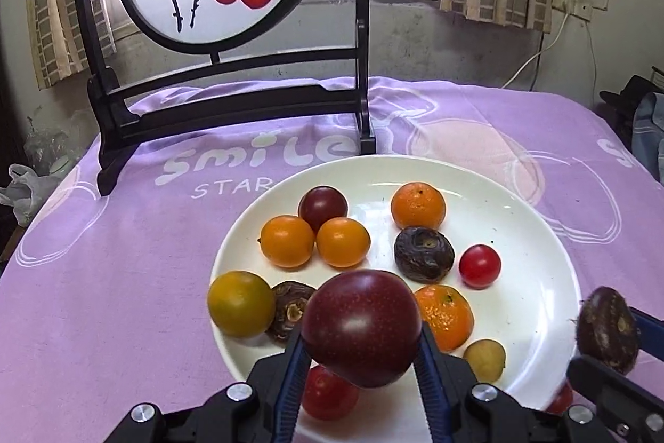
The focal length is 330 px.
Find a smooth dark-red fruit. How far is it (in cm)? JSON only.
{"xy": [363, 329], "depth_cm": 9.4}
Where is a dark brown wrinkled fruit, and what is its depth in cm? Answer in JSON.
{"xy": [608, 329], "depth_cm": 10.3}
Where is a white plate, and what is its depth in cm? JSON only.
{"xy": [536, 240], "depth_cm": 24.1}
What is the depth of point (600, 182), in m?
0.322
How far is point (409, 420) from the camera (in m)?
0.167
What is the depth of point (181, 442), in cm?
6.4
